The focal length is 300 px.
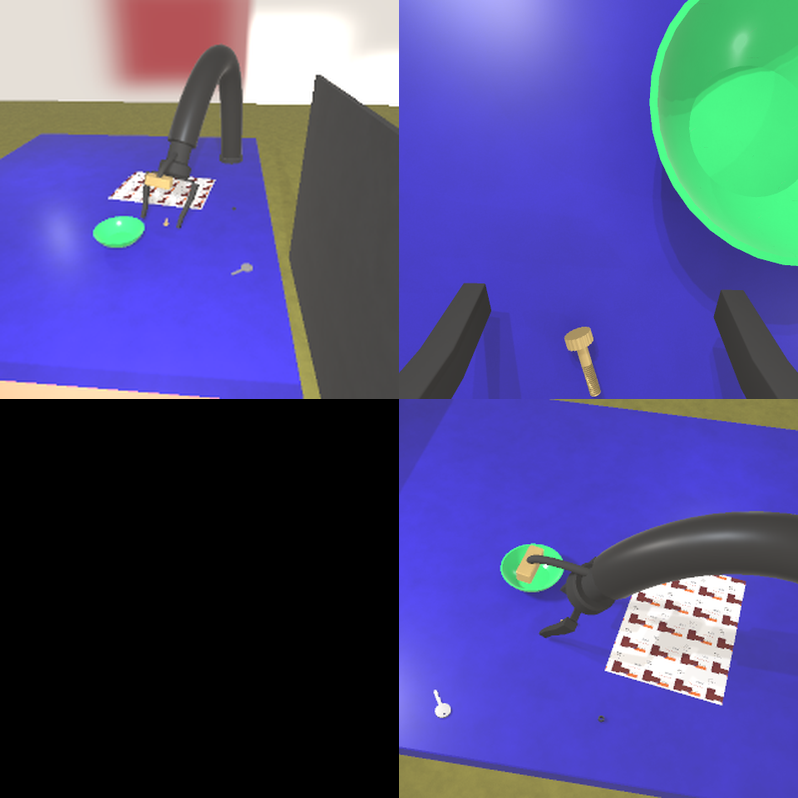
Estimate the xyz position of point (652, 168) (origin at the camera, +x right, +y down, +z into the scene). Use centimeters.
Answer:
(2.6, -1.5, 14.8)

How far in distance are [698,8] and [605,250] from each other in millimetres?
108

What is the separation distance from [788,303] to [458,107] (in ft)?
0.605

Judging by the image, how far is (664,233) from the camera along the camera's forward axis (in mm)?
147

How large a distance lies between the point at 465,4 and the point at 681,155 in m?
0.122

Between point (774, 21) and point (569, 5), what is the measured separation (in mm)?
96

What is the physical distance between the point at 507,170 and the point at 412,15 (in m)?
0.083

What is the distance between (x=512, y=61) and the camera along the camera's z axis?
0.142m

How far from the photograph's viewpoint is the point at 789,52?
0.150m

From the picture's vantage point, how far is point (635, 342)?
142mm

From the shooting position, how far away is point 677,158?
0.434 ft

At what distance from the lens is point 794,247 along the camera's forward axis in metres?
0.126

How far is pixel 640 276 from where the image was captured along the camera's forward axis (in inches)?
5.66

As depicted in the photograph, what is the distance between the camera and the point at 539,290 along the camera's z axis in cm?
13.8

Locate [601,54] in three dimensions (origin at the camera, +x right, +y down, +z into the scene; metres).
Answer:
(0.001, -0.071, 0.148)

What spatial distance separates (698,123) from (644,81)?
34mm

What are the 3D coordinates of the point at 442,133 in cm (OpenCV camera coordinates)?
(-7.1, -3.0, 13.6)

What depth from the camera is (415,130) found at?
0.135 meters
